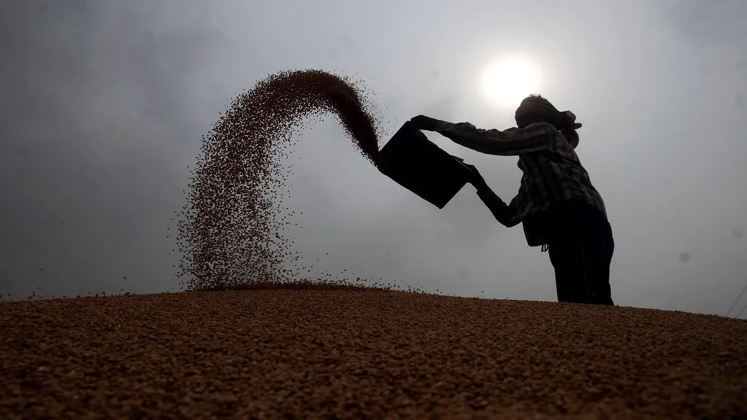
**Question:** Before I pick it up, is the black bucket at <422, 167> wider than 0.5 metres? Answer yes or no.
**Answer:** No

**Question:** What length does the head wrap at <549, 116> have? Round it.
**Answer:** 0.3 metres

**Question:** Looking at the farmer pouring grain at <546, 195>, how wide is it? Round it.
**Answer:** 0.4 metres

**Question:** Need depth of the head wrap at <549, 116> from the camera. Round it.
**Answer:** 2.4 metres

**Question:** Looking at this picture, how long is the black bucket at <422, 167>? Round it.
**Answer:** 0.4 metres

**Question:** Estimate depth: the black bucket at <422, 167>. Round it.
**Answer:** 2.5 metres

